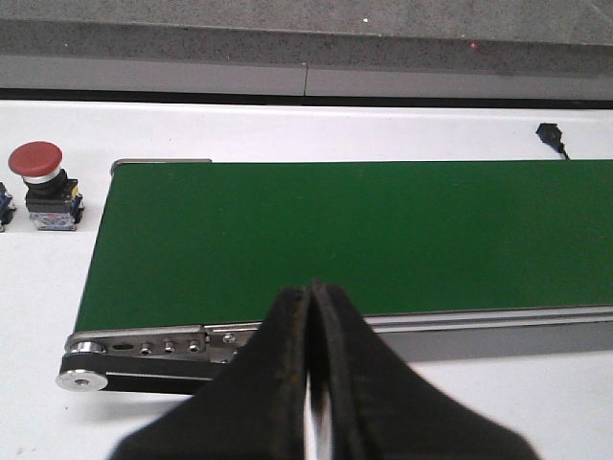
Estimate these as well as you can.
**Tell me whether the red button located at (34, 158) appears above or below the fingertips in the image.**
above

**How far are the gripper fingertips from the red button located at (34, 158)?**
13.5 inches

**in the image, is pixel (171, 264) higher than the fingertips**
yes

